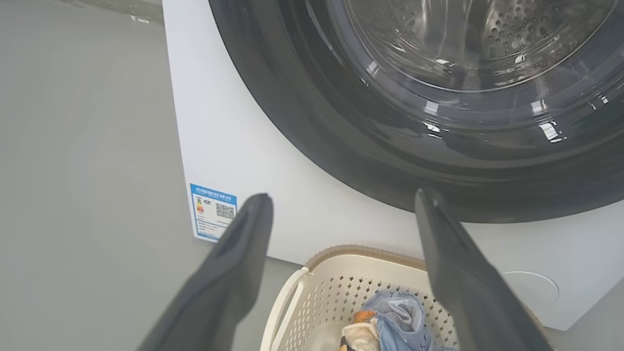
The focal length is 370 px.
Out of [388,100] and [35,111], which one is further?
[35,111]

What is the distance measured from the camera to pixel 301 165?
0.452 meters

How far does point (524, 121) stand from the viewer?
0.353 m

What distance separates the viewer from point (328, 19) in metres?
0.348

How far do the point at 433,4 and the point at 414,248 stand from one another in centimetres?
30.4

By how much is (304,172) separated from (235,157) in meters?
0.088

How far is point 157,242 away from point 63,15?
3.540 feet

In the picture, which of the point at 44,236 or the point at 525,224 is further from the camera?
the point at 44,236

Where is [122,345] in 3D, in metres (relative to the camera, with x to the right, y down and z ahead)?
(-0.236, 0.214, 0.499)

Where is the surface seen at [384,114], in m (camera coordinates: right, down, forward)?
(0.075, -0.063, 0.373)

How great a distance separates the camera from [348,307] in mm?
512

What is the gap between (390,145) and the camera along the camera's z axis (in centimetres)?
37.6

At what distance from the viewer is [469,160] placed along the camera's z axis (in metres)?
0.362

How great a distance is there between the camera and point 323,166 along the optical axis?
40.2 centimetres

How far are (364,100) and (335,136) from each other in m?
0.047

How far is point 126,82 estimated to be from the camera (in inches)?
38.98

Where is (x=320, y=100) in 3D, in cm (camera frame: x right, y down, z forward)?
(0.9, -7.4, 36.7)

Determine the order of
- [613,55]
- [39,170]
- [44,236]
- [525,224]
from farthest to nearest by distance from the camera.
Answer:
[39,170], [44,236], [525,224], [613,55]

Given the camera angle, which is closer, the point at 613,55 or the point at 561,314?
the point at 613,55

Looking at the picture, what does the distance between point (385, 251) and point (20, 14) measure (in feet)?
4.721

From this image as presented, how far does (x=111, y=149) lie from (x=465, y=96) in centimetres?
69.3

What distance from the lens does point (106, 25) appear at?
4.132 ft

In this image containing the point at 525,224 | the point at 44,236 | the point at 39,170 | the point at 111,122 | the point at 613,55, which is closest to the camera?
the point at 613,55
